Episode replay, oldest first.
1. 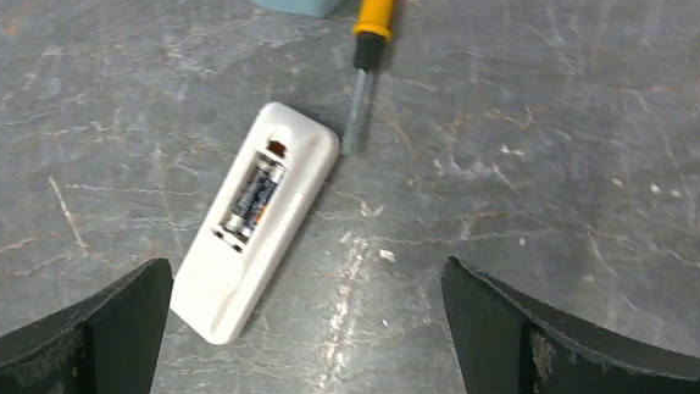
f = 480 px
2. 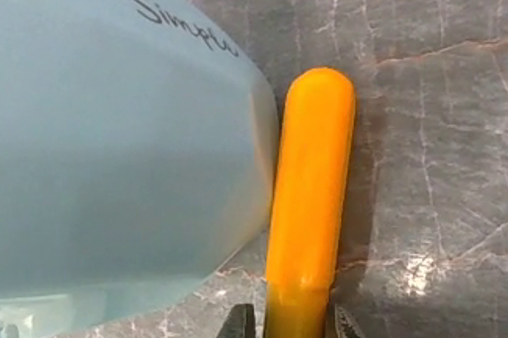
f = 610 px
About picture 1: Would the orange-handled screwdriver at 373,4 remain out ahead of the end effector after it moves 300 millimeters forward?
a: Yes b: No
b
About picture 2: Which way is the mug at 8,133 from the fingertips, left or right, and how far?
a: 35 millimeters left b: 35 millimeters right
a
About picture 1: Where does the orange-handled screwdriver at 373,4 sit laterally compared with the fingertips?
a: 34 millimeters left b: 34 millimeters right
b
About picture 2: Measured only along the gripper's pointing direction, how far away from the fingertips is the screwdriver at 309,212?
13 millimeters
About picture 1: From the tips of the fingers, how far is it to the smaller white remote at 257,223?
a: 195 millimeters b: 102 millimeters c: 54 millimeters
b
